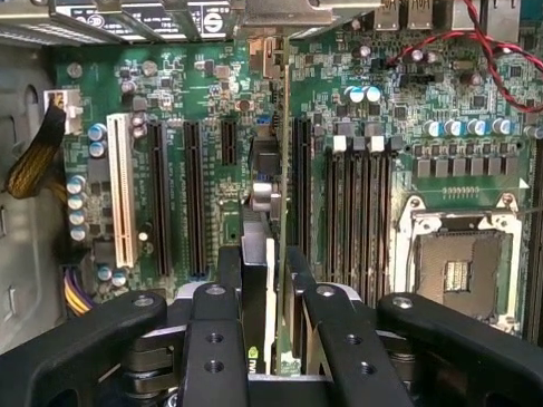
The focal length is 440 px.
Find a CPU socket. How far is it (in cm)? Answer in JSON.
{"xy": [456, 267], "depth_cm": 26.2}
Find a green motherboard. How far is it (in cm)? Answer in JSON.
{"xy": [384, 128], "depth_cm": 25.1}
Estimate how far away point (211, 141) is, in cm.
25.1
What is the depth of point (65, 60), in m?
0.244
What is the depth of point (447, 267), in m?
0.262
